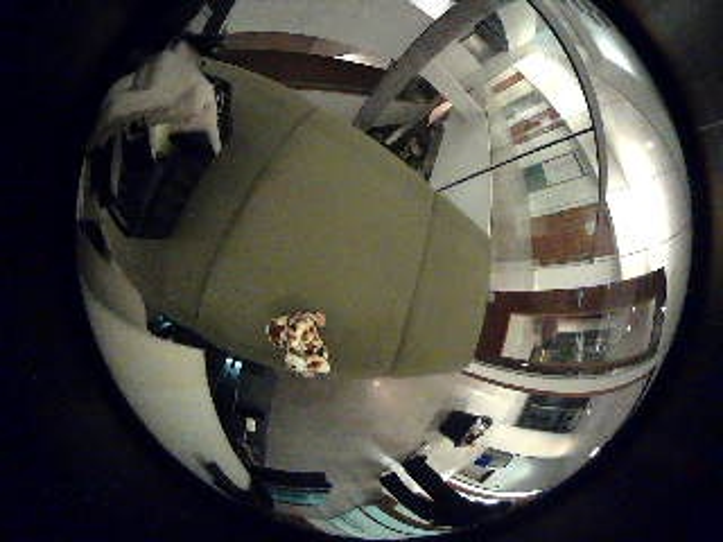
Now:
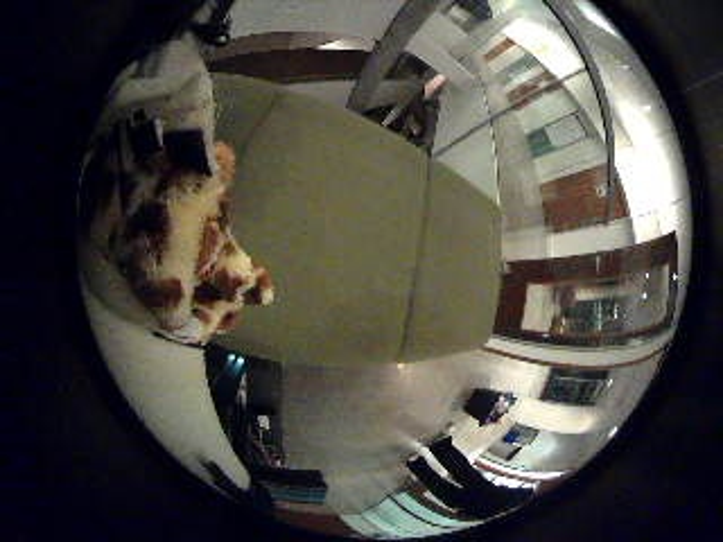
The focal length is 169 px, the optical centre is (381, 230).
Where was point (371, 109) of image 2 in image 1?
[377, 127]
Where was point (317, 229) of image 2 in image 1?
[329, 246]
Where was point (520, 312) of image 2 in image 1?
[501, 341]
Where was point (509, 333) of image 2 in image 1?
[489, 359]
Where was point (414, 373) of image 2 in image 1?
[395, 391]
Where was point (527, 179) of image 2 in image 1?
[519, 213]
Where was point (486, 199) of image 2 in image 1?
[479, 229]
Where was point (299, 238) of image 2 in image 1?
[312, 253]
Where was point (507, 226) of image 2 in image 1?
[496, 257]
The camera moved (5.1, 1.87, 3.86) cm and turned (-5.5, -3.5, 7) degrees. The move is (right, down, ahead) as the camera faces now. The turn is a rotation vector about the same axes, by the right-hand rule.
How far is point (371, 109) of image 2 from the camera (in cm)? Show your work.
Match in image 1: (377, 127)
Lens distortion: too large to triangulate
Estimated depth ≈ 473.7 cm
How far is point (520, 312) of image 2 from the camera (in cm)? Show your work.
Match in image 1: (501, 341)
Lens distortion: too large to triangulate
Estimated depth ≈ 120.9 cm
